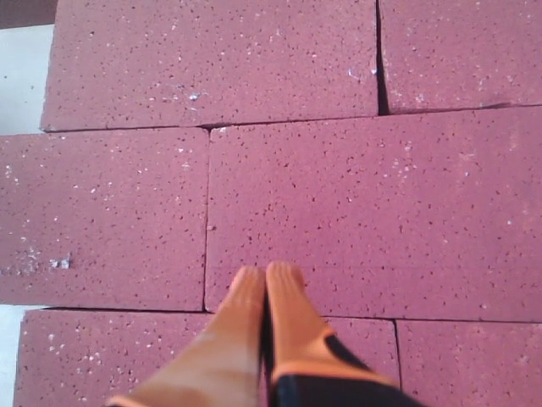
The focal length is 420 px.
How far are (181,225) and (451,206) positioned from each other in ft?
0.542

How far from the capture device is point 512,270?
0.751ft

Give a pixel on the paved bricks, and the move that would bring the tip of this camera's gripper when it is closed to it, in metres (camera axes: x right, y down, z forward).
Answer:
(372, 203), offset (0.062, -0.021, 0.130)

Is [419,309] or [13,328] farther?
[13,328]

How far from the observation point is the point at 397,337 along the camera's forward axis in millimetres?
233

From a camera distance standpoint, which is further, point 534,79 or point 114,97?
point 114,97

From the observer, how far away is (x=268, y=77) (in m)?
0.280

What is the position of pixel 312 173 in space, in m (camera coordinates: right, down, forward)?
(0.026, -0.008, 0.261)

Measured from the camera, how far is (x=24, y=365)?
0.888 ft

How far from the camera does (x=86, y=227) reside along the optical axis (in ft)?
0.932

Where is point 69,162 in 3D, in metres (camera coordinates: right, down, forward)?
(-0.142, -0.017, 0.296)

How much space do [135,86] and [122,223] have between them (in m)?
0.098

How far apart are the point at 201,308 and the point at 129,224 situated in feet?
0.245

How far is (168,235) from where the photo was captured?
0.272m

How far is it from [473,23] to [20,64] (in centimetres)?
36.4

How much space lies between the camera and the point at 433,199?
0.244 m

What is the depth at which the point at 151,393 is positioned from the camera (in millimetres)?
60

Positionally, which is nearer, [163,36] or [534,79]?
[534,79]
